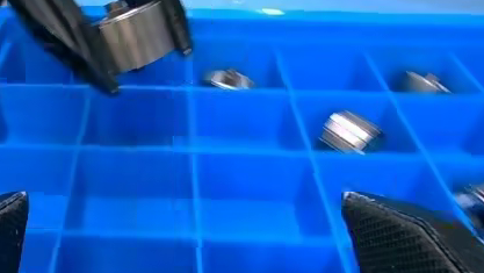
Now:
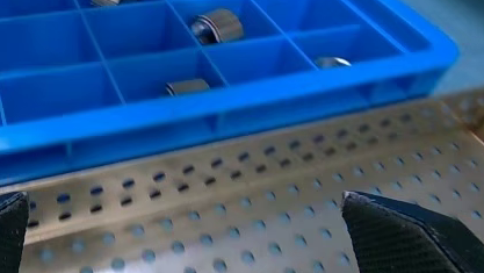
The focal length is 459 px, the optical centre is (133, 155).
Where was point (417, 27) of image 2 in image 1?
out of view
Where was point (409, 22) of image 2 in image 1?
out of view
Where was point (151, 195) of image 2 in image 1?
out of view
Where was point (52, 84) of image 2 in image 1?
[266, 256]
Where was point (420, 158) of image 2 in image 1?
out of view
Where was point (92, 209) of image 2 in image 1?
out of view
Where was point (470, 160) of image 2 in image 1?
out of view
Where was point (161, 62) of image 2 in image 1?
hidden
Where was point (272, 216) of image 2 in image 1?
out of view
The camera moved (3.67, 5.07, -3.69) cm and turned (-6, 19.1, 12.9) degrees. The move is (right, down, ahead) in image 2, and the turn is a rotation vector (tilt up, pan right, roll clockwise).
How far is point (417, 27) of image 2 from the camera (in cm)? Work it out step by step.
Match in image 1: out of view, so can't triangulate
Estimated depth: about 25.0 cm
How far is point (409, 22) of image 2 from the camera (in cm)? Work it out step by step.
Match in image 1: out of view, so can't triangulate
Estimated depth: about 25.3 cm
